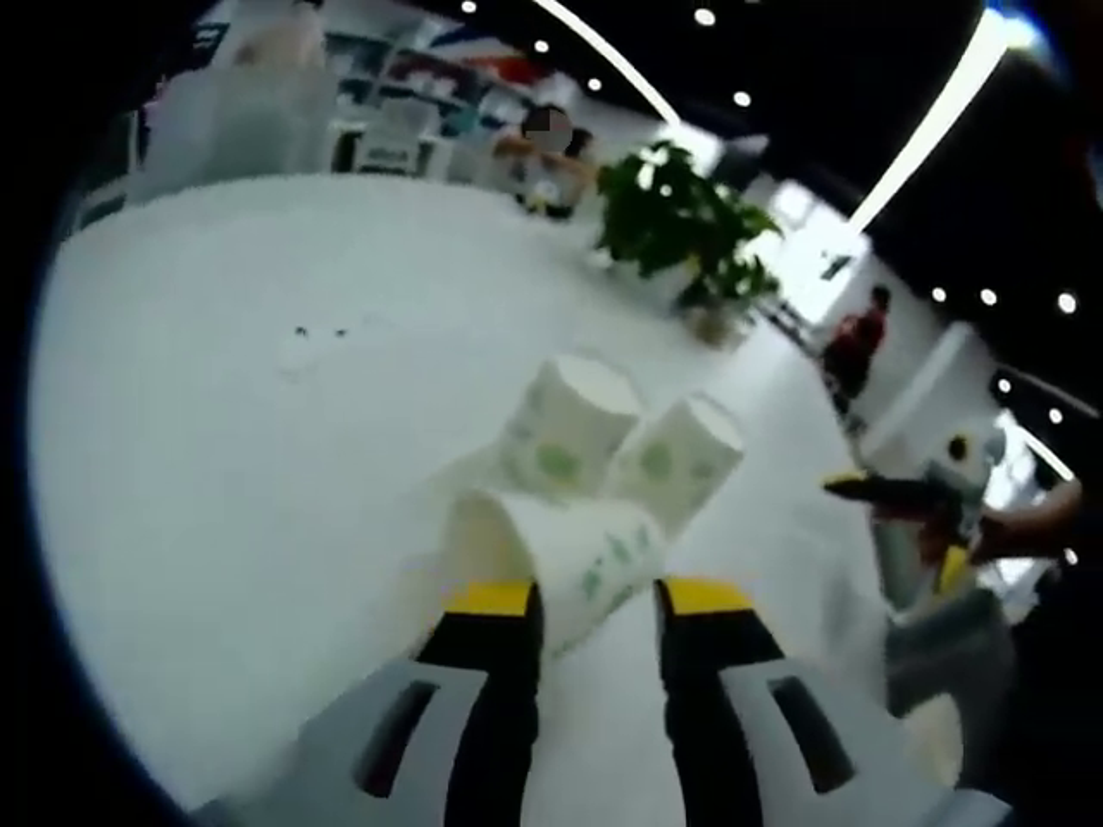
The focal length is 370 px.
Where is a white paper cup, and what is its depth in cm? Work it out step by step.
Pixel: (579, 409)
Endpoints: (522, 405), (612, 456)
Apparent size = sqrt((612 - 522)^2 + (456 - 405)^2) = 103 px
Physical size: about 4.9 cm
Distance = focal length * physical size / apparent size = 370 * 4.9 / 103 = 17.6 cm
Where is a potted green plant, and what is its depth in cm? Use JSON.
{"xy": [667, 219], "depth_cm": 51.1}
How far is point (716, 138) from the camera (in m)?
3.99
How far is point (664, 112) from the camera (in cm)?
407.2
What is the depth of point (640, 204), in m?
0.52
